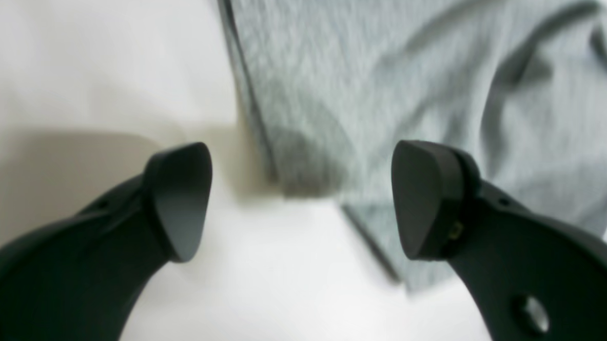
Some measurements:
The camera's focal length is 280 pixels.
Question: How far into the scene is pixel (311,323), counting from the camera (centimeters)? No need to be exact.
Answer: 14 cm

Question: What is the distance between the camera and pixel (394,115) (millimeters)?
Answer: 166 mm

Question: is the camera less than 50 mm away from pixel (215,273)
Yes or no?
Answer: No

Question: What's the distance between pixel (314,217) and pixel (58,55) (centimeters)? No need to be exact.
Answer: 15 cm

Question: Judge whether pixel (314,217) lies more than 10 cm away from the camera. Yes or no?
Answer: Yes

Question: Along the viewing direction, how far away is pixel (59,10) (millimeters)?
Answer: 138 mm

